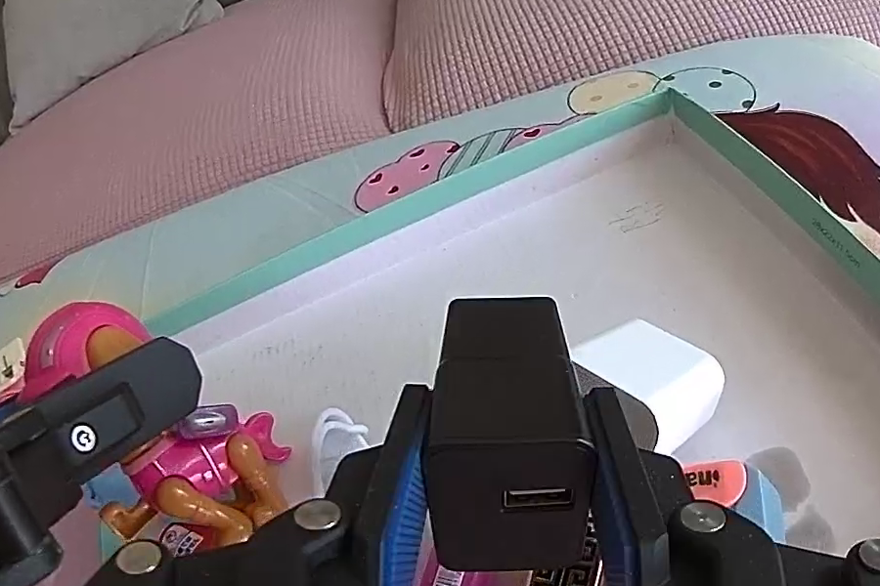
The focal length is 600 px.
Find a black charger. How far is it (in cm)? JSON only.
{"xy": [509, 452], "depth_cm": 10.0}
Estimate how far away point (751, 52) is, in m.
0.336
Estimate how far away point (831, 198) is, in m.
0.227
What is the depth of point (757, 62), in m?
0.325
